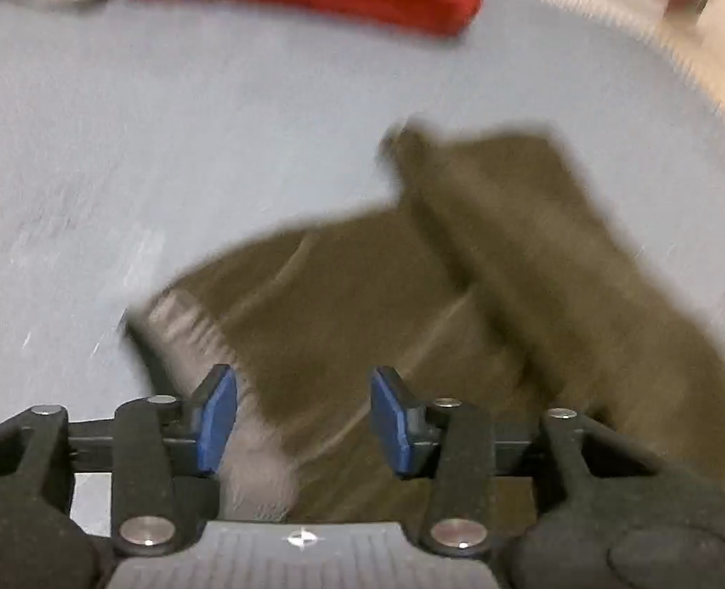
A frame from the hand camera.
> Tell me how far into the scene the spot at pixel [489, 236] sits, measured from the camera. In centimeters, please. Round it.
45
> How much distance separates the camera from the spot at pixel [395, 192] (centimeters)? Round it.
52
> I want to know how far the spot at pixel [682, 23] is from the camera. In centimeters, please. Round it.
132
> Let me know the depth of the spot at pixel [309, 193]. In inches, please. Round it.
19
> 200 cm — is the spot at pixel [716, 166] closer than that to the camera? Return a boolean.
True
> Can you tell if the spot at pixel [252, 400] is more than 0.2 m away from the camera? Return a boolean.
True
